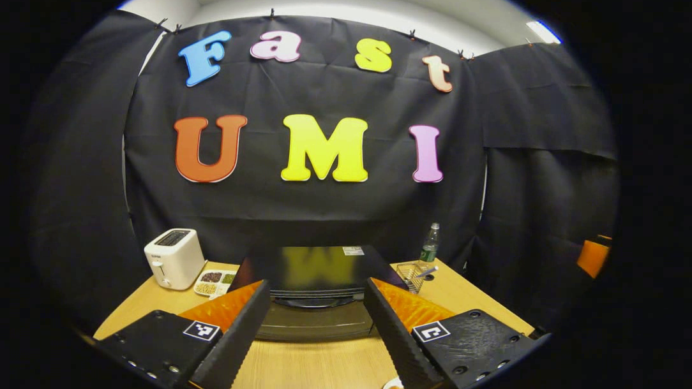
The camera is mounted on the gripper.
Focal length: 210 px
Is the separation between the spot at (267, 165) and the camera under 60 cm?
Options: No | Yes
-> No
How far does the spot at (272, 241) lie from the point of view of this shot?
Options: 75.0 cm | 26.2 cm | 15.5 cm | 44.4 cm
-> 75.0 cm
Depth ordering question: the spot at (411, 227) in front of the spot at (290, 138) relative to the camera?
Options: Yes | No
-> No
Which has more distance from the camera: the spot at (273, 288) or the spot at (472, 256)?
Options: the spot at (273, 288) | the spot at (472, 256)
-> the spot at (472, 256)
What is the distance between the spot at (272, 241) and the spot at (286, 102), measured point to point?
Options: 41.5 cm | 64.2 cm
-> 64.2 cm
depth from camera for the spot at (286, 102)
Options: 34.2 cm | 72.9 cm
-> 72.9 cm
